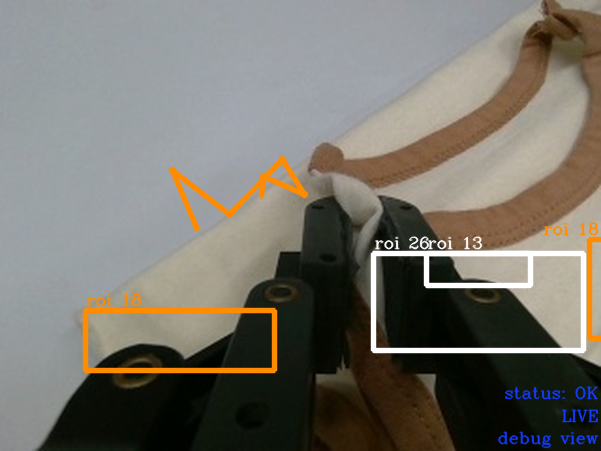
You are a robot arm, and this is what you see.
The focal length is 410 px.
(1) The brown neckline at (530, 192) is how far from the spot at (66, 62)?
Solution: 18.3 cm
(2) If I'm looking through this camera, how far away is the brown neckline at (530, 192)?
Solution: 12.0 cm
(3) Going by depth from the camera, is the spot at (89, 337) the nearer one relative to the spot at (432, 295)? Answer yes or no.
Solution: No
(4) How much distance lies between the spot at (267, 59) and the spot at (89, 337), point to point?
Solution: 12.3 cm
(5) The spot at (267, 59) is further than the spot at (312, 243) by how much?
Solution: 8.6 cm
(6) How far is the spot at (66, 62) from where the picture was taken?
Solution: 17.3 cm
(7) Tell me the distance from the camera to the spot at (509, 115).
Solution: 14.7 cm
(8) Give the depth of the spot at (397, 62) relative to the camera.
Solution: 16.9 cm
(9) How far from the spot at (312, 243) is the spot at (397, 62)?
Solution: 11.7 cm
